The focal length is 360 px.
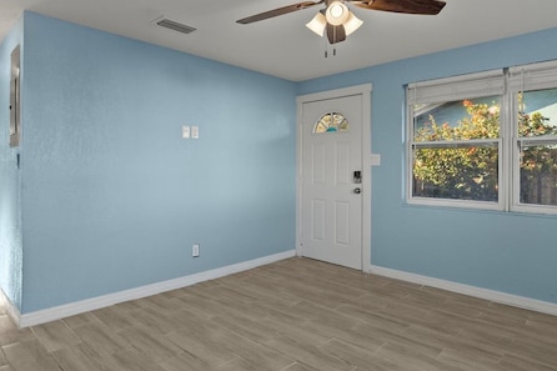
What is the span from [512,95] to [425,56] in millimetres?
955

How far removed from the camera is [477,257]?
3.63 meters

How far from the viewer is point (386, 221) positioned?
4284 millimetres

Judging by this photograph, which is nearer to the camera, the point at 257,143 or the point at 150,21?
the point at 150,21

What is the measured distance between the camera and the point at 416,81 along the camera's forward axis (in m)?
3.97

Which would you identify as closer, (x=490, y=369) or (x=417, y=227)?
(x=490, y=369)

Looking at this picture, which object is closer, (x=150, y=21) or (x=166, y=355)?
(x=166, y=355)

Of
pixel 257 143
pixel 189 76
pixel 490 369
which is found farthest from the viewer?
pixel 257 143

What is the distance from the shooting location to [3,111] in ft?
11.4

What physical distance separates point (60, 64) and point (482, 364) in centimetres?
389

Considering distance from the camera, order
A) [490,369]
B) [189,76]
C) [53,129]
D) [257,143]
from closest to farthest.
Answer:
1. [490,369]
2. [53,129]
3. [189,76]
4. [257,143]

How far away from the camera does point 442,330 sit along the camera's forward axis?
293 centimetres

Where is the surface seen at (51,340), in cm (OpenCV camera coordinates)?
(-165, 112, 272)

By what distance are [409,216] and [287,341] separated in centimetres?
210

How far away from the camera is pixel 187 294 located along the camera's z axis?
12.1 feet

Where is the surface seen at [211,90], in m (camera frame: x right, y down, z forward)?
(-0.77, -1.10, 4.11)

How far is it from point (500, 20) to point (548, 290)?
2365mm

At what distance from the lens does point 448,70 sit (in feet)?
12.2

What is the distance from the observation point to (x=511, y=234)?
3.43m

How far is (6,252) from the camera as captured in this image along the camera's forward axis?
10.8ft

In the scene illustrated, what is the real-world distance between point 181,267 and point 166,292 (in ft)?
0.98

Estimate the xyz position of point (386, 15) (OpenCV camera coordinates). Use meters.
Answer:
(0.87, -1.37, 2.83)

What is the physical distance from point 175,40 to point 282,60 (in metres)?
1.24
